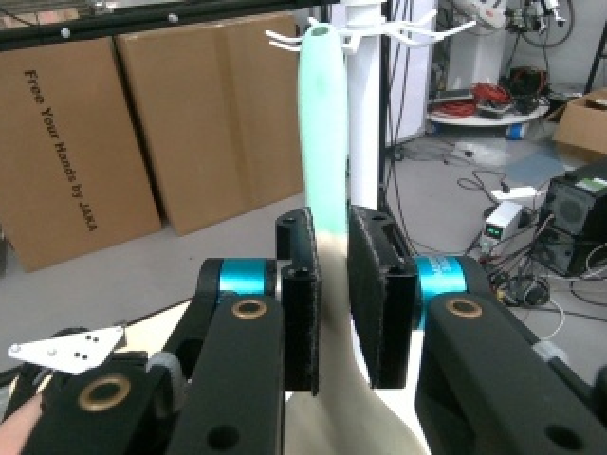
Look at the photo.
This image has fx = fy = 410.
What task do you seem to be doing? Hanging a utensil on a rack, or taking it off
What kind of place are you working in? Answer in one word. Workshop
Can you tell how far the point at (188, 167) is from the camera? Report lengths in feet. Roughly is fine. Approximately 6 ft.
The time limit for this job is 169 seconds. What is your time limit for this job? The time limit for this job is 169 seconds.
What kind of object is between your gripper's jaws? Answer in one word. Utensil
